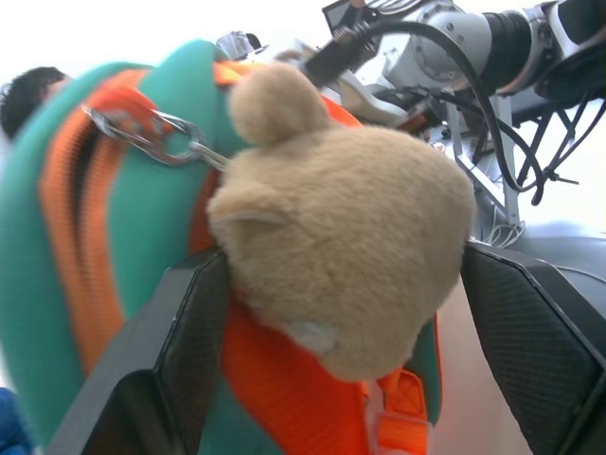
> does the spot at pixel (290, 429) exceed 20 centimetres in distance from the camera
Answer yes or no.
no
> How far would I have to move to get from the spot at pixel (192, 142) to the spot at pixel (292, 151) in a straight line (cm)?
The distance of the spot at pixel (192, 142) from the spot at pixel (292, 151) is about 2.7 centimetres.
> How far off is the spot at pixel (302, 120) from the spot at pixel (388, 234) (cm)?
The straight-line distance between the spot at pixel (388, 234) and the spot at pixel (302, 120) is 3.6 centimetres.
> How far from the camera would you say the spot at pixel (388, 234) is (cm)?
The distance from the camera to the spot at pixel (388, 234) is 8.4 centimetres.
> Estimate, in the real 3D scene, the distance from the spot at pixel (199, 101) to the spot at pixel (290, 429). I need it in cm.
As the crow flies, the spot at pixel (199, 101) to the spot at pixel (290, 429) is 9.4 centimetres.
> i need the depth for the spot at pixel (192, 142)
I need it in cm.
From the viewpoint of this photo, the spot at pixel (192, 142) is 9.9 centimetres away.
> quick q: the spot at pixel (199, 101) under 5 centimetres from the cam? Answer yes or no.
no
